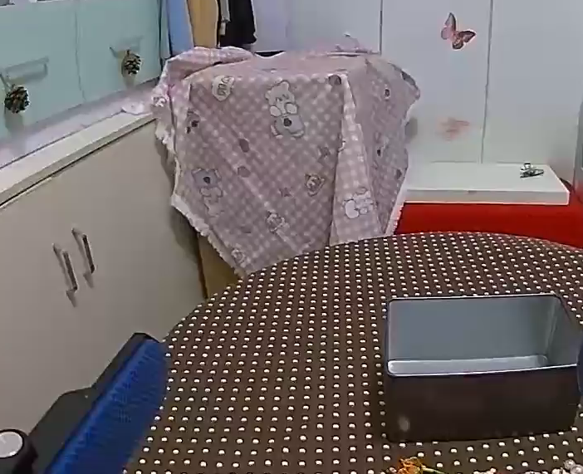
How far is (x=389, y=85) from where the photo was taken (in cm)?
150.6

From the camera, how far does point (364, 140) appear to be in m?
1.188

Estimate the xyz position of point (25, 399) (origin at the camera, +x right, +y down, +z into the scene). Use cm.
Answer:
(-46.5, 28.3, 77.0)

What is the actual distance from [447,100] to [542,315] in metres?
1.522

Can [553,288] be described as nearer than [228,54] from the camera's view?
Yes

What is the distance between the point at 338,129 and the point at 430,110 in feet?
2.550

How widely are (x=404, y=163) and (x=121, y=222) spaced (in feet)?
3.126

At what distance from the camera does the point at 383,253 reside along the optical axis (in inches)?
23.92

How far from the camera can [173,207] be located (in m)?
1.300

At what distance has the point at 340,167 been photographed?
1157 millimetres

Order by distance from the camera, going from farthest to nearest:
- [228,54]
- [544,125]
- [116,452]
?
[544,125] → [228,54] → [116,452]

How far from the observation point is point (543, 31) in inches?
61.07

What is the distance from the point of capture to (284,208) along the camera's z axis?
1.258 m

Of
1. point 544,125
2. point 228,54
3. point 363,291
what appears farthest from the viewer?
point 544,125

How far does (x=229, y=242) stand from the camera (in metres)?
1.339

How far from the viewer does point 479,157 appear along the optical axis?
1811 mm

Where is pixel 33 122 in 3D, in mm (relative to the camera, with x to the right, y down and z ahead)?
(-517, -211, 908)

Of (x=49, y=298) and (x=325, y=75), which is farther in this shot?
(x=325, y=75)

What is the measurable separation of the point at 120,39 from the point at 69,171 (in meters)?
0.430

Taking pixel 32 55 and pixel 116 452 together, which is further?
pixel 32 55

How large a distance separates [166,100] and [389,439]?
1036mm

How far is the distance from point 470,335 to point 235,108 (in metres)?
0.934

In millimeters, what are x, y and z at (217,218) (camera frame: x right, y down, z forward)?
(-193, -46, 1327)
